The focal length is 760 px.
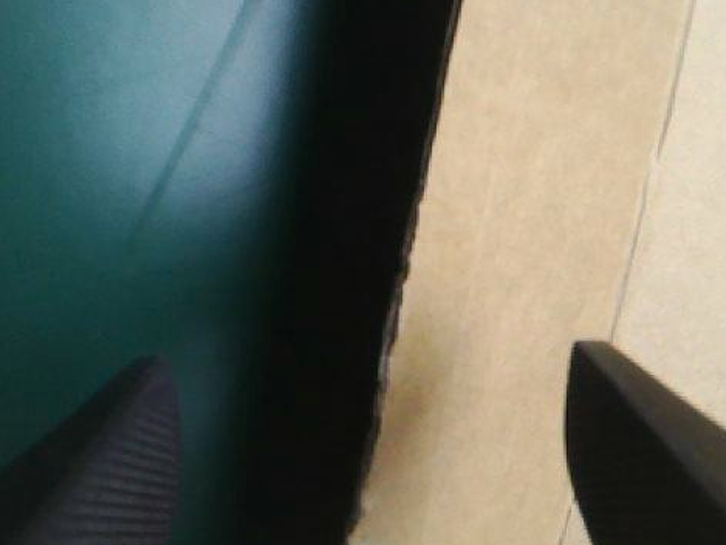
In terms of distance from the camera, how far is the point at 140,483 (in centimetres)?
10.3

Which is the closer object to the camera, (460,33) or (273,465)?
(460,33)

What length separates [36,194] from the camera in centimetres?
14.2

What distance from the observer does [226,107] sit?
151 millimetres

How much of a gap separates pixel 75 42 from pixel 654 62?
0.414 feet

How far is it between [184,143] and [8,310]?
4.5cm

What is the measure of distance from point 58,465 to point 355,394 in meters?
0.094

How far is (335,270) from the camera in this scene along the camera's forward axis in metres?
0.167

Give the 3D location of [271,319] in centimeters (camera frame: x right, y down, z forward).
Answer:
(-1.9, 1.0, 16.4)

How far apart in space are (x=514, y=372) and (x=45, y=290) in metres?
0.093

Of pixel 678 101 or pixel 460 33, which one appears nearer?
pixel 460 33

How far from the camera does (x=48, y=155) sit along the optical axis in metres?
0.141

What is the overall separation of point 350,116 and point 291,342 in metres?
0.050

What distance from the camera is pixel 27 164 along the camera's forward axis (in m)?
0.140

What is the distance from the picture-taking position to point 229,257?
15.8 centimetres

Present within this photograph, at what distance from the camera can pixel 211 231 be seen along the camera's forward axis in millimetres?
155

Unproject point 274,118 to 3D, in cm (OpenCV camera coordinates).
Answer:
(-1.8, -3.2, 15.5)

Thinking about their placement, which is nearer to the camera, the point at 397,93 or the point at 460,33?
the point at 460,33

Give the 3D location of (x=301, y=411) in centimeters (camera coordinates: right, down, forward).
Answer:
(-1.4, 3.0, 17.1)

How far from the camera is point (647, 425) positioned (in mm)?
92

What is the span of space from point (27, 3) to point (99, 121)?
2.4 cm
